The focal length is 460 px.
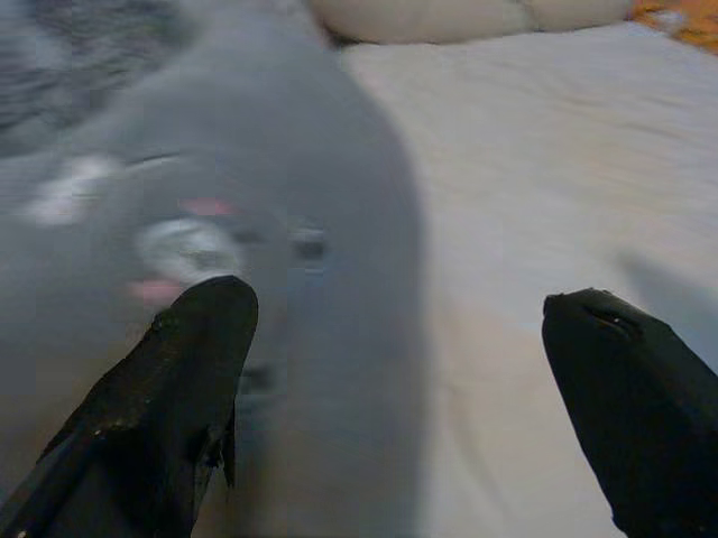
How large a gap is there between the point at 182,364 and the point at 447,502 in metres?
0.257

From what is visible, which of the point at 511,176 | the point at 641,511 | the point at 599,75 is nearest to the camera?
the point at 641,511

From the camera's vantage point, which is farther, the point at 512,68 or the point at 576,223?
the point at 512,68

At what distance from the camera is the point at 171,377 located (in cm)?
6.5

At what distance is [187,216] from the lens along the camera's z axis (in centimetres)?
14.3

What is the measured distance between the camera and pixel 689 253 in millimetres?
430

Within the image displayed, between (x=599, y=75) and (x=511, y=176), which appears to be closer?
(x=511, y=176)

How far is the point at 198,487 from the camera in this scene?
0.073 meters

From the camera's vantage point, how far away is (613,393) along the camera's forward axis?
7.5 centimetres

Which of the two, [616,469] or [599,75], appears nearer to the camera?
[616,469]

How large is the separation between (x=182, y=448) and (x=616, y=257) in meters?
0.454

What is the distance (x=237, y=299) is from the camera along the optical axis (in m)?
0.092

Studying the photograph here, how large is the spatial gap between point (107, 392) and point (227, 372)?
22mm

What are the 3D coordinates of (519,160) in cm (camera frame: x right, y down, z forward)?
(20.0, -14.0, 58.4)

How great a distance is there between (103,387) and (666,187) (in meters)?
0.600

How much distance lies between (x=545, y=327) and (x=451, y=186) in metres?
0.463

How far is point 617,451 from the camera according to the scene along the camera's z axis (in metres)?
0.074

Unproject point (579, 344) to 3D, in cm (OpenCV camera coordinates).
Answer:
(4.1, 1.4, 8.6)

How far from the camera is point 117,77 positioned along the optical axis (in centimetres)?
28.4

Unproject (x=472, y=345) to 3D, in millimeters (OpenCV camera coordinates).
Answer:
(87, 60, 362)

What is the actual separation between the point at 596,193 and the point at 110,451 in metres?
0.558

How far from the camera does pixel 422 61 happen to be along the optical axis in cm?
90.1

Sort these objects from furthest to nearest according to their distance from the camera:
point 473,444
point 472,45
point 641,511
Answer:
1. point 472,45
2. point 473,444
3. point 641,511
